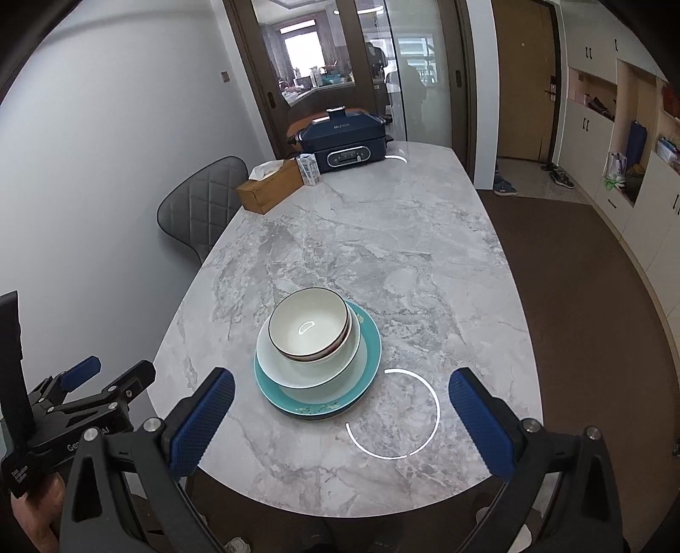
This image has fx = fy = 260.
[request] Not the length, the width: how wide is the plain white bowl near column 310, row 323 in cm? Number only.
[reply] 11.6
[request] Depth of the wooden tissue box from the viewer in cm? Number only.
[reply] 74.3
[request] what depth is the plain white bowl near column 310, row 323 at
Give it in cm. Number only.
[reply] 36.3
